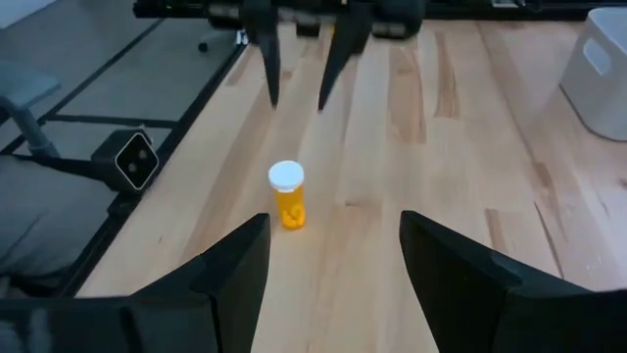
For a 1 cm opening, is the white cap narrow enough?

No.

